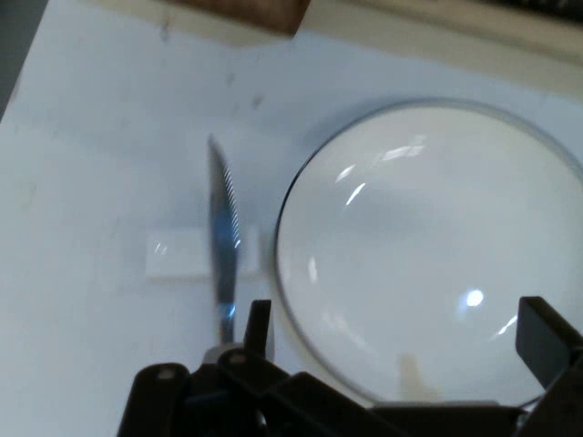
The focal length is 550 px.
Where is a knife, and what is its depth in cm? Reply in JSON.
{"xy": [225, 241], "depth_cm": 34.3}
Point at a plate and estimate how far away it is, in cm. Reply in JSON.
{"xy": [435, 213], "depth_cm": 34.2}
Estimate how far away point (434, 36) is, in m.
0.38
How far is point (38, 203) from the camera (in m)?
0.39
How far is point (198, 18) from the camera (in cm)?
41.2
